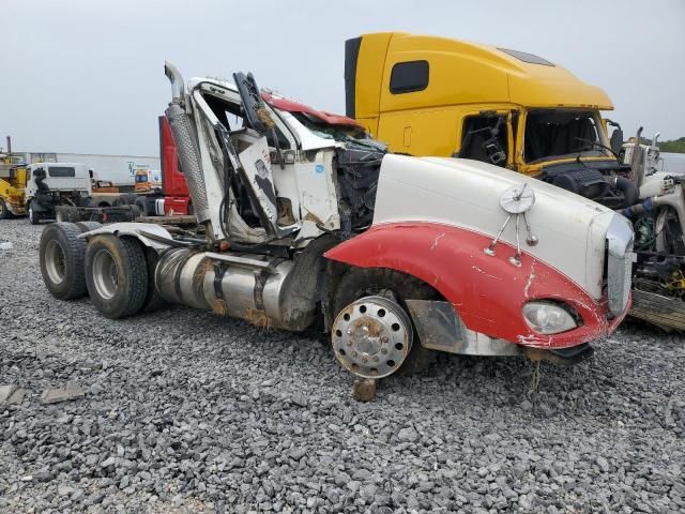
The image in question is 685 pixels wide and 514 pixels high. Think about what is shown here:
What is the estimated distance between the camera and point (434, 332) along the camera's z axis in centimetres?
356

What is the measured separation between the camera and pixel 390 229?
12.3 feet

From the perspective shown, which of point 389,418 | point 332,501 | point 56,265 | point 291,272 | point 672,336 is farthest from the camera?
point 56,265

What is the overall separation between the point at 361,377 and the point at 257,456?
0.99m

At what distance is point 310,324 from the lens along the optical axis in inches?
194

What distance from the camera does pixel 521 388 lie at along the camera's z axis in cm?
395

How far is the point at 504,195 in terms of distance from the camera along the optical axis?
3.40 meters

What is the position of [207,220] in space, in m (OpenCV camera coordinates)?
(-1.28, -0.35, 5.21)

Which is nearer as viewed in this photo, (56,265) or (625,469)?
(625,469)

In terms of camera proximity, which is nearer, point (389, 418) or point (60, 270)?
point (389, 418)

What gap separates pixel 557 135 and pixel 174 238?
4.75m

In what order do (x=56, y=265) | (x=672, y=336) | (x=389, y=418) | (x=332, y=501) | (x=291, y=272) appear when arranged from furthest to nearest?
(x=56, y=265)
(x=672, y=336)
(x=291, y=272)
(x=389, y=418)
(x=332, y=501)

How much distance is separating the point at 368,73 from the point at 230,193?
10.9 feet

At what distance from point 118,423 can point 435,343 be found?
206 centimetres

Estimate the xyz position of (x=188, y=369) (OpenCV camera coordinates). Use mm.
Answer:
(-1211, 890, 4340)

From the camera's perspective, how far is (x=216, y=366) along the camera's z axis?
4.42m

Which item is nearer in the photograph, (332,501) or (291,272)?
(332,501)

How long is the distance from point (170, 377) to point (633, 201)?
5.37m

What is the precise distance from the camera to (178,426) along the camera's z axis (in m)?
3.40

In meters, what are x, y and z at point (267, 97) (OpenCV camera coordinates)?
(-0.68, -1.42, 4.93)

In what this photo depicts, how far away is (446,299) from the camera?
11.5ft

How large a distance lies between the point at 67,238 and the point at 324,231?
3.66m

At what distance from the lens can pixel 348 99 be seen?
25.5ft
